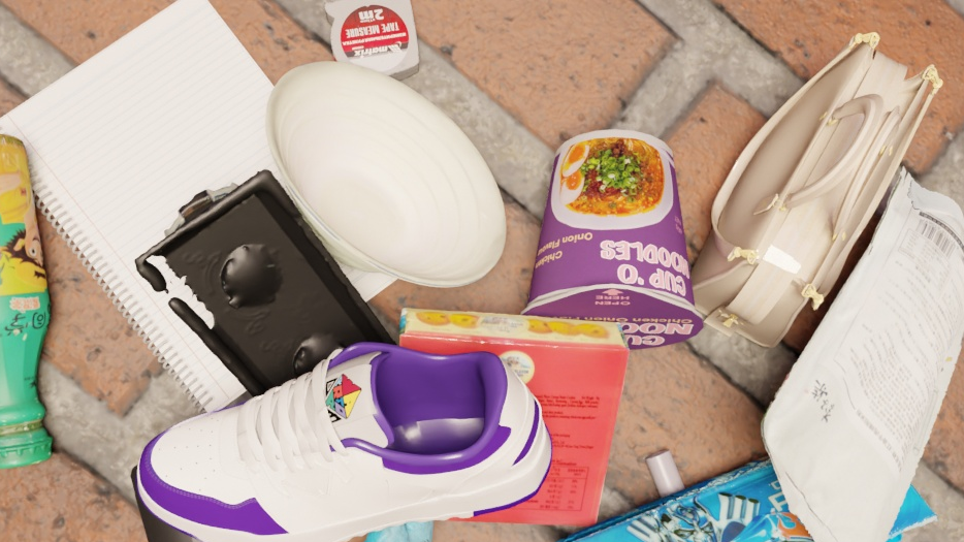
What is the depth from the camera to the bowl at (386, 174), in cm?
62.5
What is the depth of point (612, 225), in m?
0.573
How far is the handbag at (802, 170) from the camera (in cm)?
60.6
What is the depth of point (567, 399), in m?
0.603
